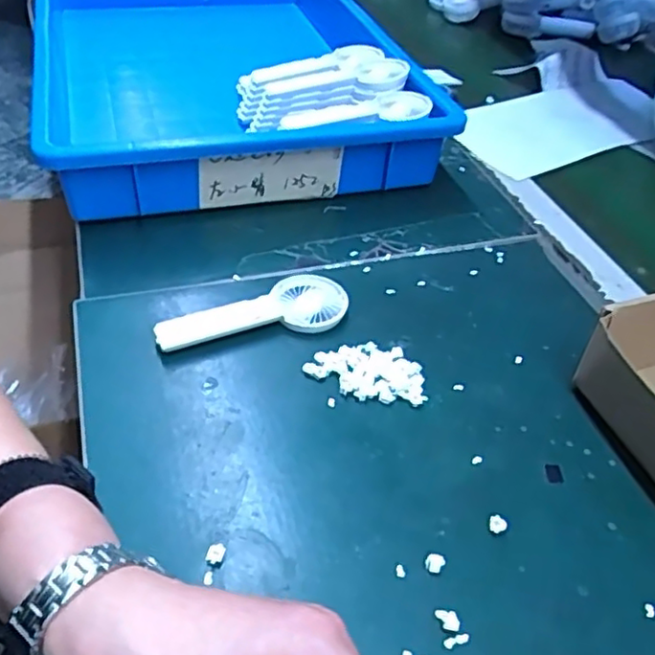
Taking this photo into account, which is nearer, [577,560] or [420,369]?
[577,560]

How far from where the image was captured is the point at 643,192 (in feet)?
2.41

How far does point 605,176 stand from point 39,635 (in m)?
0.72

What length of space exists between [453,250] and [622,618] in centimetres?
32.9

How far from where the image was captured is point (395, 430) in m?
0.43

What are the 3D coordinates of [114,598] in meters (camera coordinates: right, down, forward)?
(-0.070, 0.089, 0.215)

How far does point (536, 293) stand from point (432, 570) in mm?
278

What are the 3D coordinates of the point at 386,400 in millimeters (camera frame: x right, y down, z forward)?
(40, 50, 443)

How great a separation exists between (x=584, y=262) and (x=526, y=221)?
2.75 inches

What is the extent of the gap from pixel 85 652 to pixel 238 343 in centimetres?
28.2

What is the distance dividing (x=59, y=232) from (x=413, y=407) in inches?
33.81

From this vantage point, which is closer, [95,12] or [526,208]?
[526,208]

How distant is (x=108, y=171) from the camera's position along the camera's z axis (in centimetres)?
52.3

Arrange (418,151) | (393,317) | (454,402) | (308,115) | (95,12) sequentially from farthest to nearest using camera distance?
(95,12), (308,115), (418,151), (393,317), (454,402)

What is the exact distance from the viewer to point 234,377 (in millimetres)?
447

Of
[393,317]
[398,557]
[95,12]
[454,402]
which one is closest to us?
[398,557]

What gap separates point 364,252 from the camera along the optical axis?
1.858 ft

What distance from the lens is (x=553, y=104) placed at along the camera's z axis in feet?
2.73

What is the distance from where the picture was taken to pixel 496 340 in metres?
0.50

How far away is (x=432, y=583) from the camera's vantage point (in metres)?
0.35

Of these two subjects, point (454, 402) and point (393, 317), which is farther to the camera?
point (393, 317)

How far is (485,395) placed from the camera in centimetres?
46.0

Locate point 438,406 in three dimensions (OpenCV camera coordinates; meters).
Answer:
(0.076, 0.054, 0.446)
